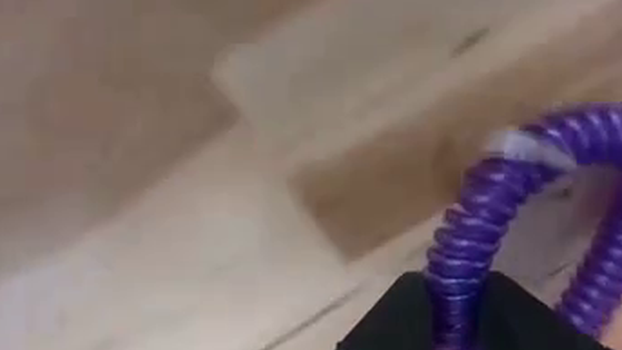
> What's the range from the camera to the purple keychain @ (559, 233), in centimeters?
Estimated at 11 cm.
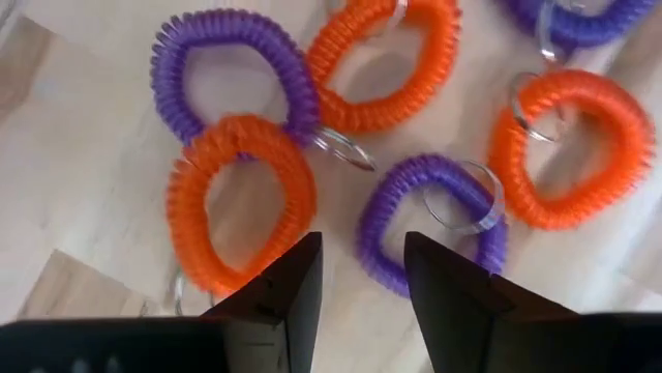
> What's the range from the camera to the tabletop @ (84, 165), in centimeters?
Estimated at 11 cm.
